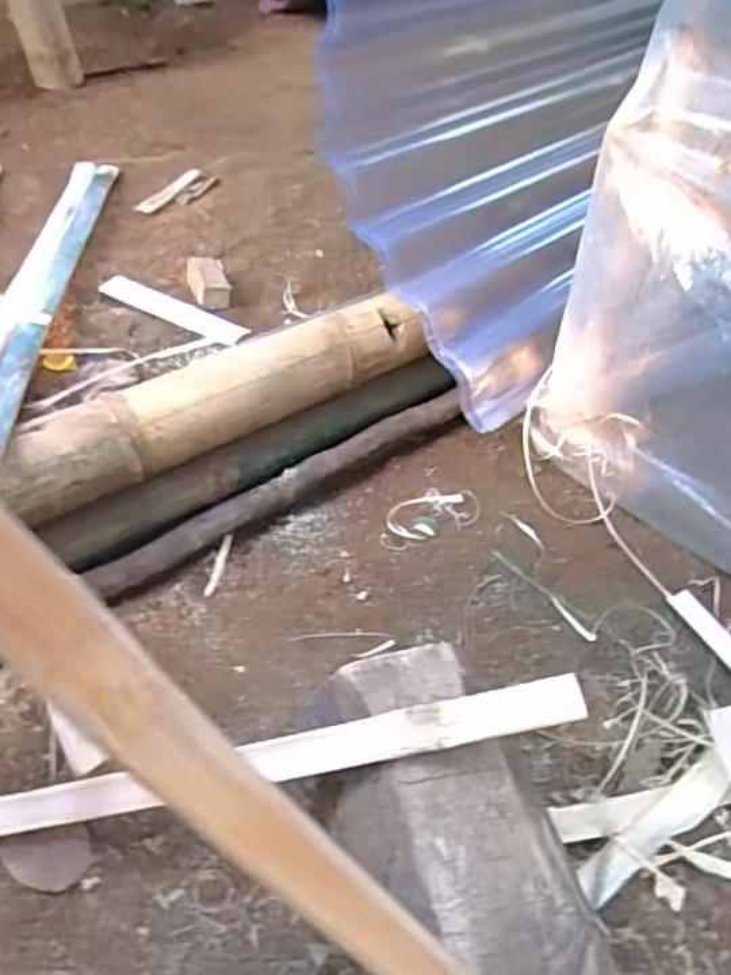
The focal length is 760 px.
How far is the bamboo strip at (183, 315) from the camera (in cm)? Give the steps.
Endpoints: (103, 282), (240, 341)
True size ~ 16.0 cm
Apparent size = sqrt((240 - 103)**2 + (341 - 282)**2) = 149 px
Distance = focal length * true size / apparent size = 760 * 16.0 / 149 = 81.6 cm
